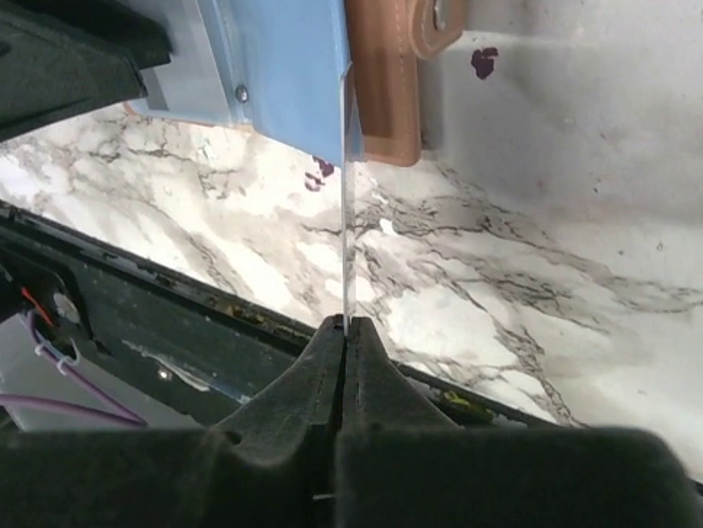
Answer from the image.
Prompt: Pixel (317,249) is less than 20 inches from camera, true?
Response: yes

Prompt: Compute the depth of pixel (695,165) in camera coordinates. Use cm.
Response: around 14.3 centimeters

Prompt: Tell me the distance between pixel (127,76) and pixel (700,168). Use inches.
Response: around 6.5 inches

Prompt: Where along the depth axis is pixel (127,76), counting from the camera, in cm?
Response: around 17.4 centimeters

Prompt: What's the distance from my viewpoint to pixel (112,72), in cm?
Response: around 17.2 centimeters

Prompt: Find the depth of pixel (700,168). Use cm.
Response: around 14.3 centimeters

